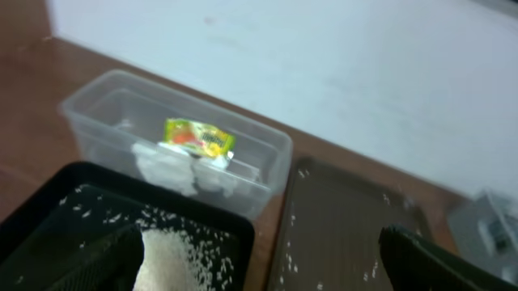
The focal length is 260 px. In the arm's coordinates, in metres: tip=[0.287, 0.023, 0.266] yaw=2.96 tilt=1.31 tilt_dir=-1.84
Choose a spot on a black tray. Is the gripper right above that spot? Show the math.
Black tray: pixel (110, 194)
Going straight down, the gripper lands: below the picture
Gap right in the picture ≈ -0.136 m
Gap up in the picture ≈ 0.185 m
Picture right, in the arm's axes = (cos(yaw), sin(yaw)) = (cos(2.96), sin(2.96)) = (-0.984, 0.181)
Picture up, in the arm's axes = (-sin(yaw), cos(yaw)) = (-0.181, -0.984)
Move = gap right · picture right + gap up · picture up = -0.136 · (-0.984, 0.181) + 0.185 · (-0.181, -0.984) = (0.100, -0.207) m
New position = tip + move = (0.287, 0.023) + (0.100, -0.207) = (0.387, -0.184) m
Distance to move = √(0.100² + (-0.207)²) = 0.230 m
Lined up (within 0.02 m)? 0.230 ≥ 0.02, so no
